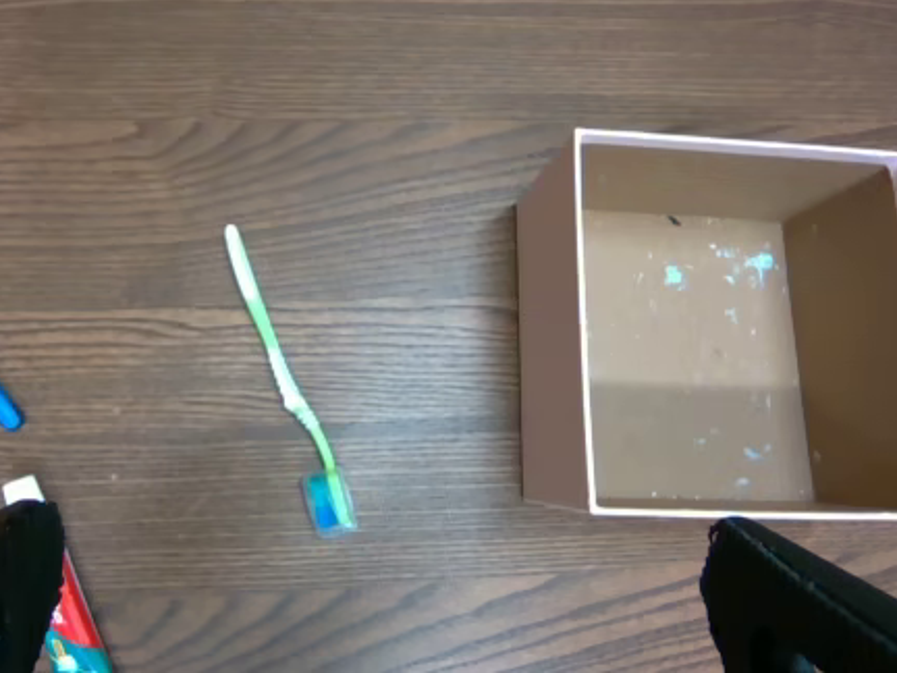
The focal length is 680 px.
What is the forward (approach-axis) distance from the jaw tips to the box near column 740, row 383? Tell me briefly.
28.4 centimetres from the fingertips.
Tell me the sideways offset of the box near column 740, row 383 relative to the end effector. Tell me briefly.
22.5 centimetres right.
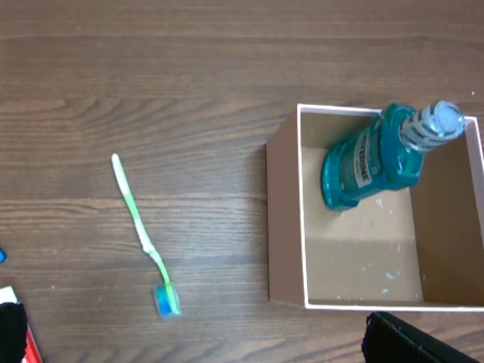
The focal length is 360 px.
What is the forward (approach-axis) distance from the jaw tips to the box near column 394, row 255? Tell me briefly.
27.3 centimetres from the fingertips.
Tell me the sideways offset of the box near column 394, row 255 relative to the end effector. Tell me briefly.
23.7 centimetres right.
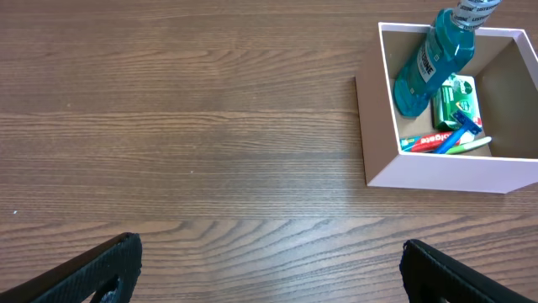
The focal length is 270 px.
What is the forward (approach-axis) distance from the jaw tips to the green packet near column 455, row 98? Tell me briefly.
31.0 centimetres from the fingertips.
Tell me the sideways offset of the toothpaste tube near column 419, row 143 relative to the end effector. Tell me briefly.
20.1 centimetres right.
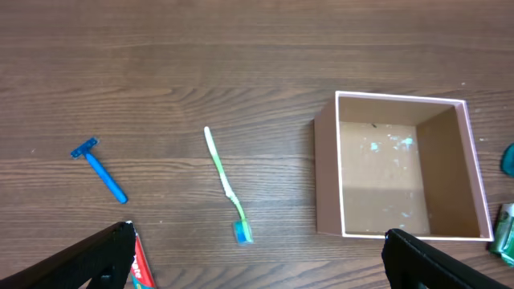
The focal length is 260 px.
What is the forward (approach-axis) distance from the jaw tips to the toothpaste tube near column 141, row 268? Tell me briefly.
16.7 centimetres from the fingertips.
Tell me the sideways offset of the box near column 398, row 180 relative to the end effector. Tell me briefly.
23.1 centimetres right.
